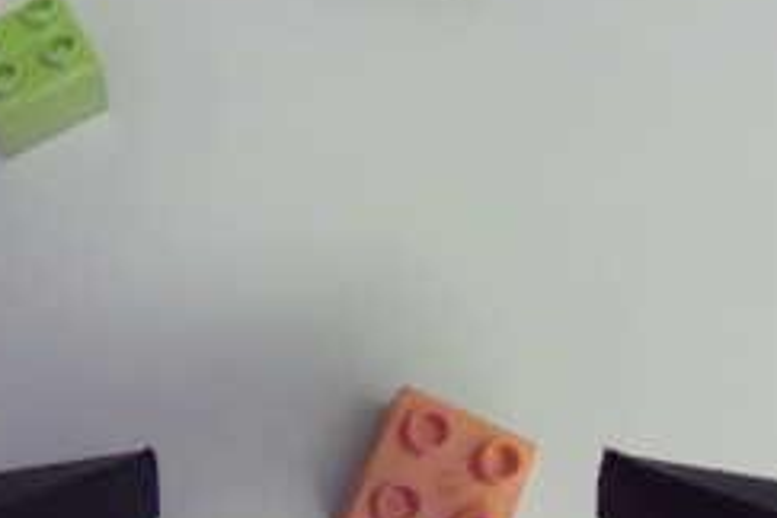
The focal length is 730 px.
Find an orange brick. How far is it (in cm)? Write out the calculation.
Pixel: (449, 462)
Endpoints: (368, 456), (513, 514)
Size in the image = √((513 - 368)² + (514 - 456)²) = 156 px
Actual size ≈ 3.2 cm
Distance from the camera = focal length · actual size / size in the image = 730 · 3.2 / 156 = 15.0 cm
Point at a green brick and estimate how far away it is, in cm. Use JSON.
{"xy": [27, 59], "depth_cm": 15.6}
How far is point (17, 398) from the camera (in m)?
0.146
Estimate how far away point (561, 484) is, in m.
0.165
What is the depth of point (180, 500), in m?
0.146
